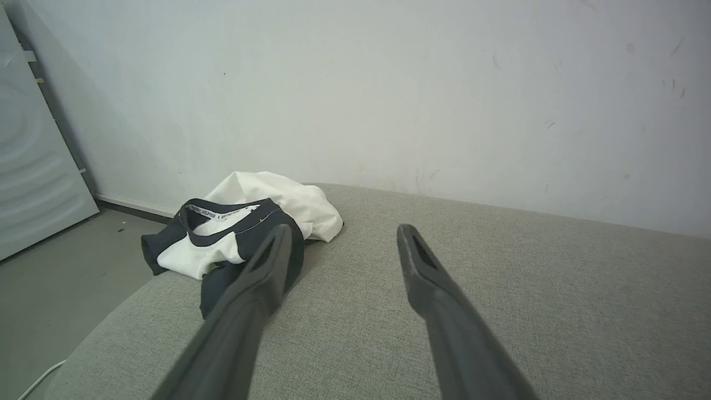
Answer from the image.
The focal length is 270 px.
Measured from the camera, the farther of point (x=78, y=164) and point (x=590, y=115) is point (x=78, y=164).
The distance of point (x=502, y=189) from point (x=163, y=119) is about 1.008 m.
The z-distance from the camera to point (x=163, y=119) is 0.878 m.
